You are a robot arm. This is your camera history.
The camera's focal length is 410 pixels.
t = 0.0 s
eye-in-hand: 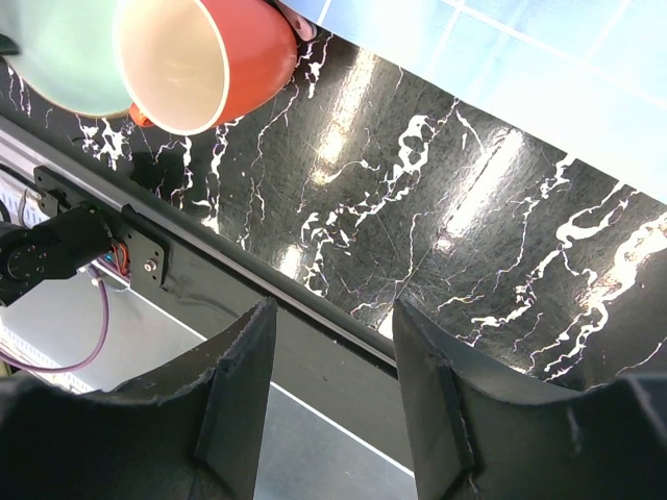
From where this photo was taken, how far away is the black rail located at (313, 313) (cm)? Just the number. 43.1
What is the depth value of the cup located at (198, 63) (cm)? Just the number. 26.7
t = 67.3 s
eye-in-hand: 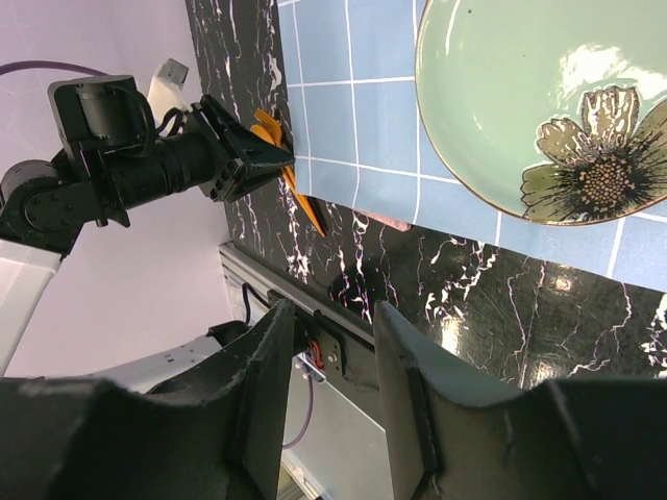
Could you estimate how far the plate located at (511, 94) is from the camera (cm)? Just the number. 27.2
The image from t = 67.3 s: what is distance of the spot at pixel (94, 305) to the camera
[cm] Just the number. 74.0
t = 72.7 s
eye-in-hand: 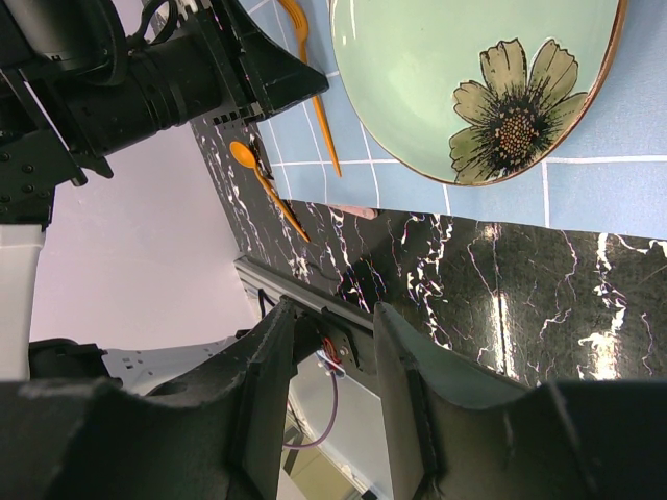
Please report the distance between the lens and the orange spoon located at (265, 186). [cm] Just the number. 57.7
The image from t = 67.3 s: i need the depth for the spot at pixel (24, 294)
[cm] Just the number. 35.8
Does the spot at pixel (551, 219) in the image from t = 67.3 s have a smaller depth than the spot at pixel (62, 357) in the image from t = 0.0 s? Yes.
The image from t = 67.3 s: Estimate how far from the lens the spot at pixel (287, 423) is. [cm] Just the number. 87.9
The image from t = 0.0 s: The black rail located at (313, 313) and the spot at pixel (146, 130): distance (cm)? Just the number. 24.7
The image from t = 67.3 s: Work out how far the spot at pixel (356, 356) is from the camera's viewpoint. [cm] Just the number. 55.9
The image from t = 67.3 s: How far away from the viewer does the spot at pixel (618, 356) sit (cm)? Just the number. 28.2
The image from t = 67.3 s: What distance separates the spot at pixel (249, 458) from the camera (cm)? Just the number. 7.6
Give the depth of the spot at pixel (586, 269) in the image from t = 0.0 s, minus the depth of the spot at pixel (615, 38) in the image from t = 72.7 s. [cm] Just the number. 11.7
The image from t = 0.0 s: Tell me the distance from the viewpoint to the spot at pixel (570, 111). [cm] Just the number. 25.0
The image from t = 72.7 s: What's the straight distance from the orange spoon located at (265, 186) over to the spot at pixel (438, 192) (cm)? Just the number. 31.0
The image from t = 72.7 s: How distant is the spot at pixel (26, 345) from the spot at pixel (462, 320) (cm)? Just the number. 37.8
